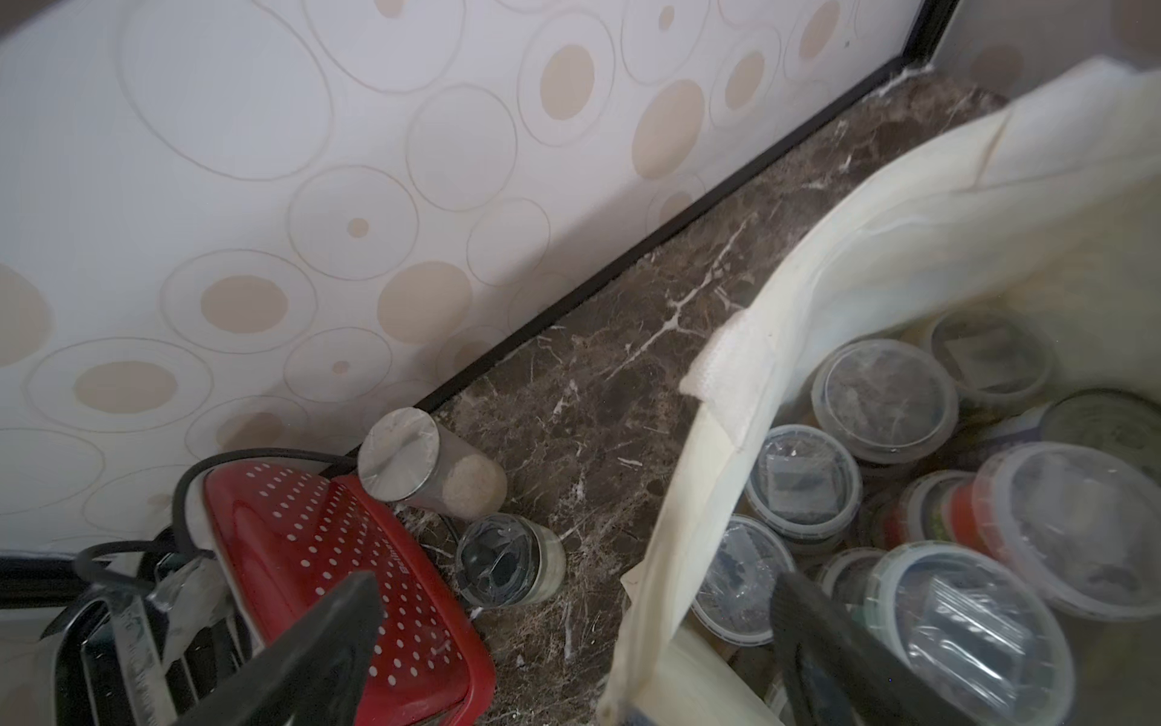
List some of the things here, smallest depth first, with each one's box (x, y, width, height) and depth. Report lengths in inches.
- clear plastic jar: [864, 543, 212, 183], 7.0 in
- clear plastic jar: [816, 548, 71, 77], 9.2 in
- clear plastic jar: [882, 470, 93, 79], 9.5 in
- clear plastic jar: [692, 515, 103, 131], 9.9 in
- clear plastic jar: [920, 307, 134, 104], 10.5 in
- clear plastic jar: [744, 425, 118, 130], 10.5 in
- clear plastic jar: [811, 339, 147, 125], 10.5 in
- red perforated basket: [204, 461, 291, 265], 11.5 in
- clear plastic jar: [455, 514, 112, 94], 12.0 in
- clear plastic jar: [358, 408, 149, 113], 12.3 in

